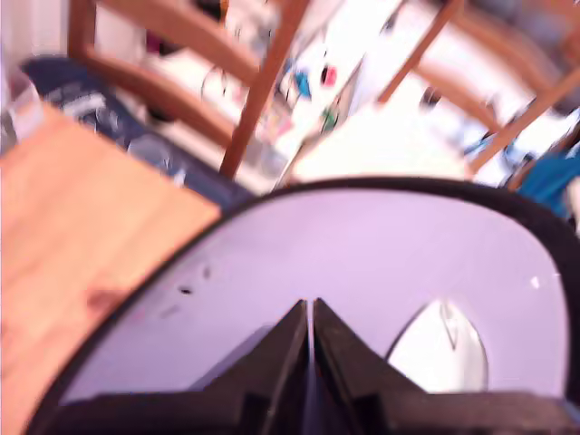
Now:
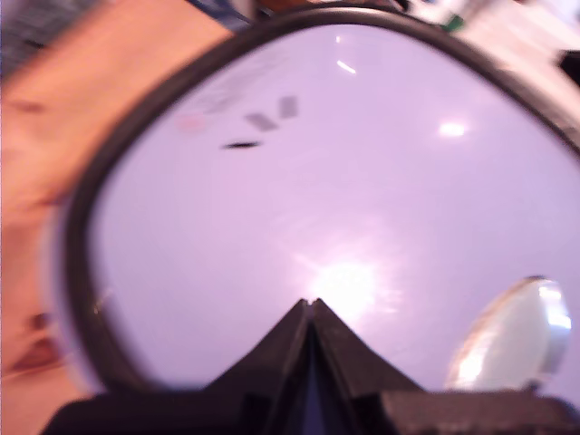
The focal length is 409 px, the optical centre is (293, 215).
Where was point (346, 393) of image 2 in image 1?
on the gripper
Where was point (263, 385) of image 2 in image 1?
on the gripper
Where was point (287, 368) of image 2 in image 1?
on the gripper
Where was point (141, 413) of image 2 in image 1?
on the gripper
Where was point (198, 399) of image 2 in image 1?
on the gripper
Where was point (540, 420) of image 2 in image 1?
on the gripper
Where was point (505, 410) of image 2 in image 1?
on the gripper
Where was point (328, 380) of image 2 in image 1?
on the gripper
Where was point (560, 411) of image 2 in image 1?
on the gripper
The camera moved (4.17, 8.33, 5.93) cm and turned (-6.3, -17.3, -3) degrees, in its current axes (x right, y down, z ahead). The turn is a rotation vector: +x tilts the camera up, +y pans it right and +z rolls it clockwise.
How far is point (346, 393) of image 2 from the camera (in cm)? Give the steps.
In image 1: it moves with the camera, so can't triangulate
Depth by eye ≈ 7.8 cm
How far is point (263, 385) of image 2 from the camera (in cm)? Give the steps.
In image 1: it moves with the camera, so can't triangulate
Depth by eye ≈ 8.1 cm
